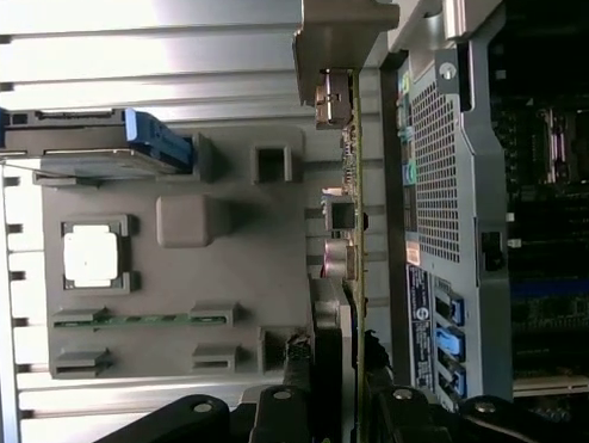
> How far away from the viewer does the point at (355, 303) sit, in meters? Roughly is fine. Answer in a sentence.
The depth of the point at (355, 303) is 0.14 m.
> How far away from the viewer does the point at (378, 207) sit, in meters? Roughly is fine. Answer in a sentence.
The depth of the point at (378, 207) is 0.40 m.
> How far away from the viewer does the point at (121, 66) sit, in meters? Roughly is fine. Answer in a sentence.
The depth of the point at (121, 66) is 0.40 m.
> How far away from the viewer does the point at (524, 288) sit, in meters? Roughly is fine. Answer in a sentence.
The depth of the point at (524, 288) is 0.38 m.
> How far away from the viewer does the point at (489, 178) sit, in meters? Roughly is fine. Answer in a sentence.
The depth of the point at (489, 178) is 0.23 m.
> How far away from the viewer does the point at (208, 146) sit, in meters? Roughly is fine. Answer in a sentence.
The depth of the point at (208, 146) is 0.39 m.
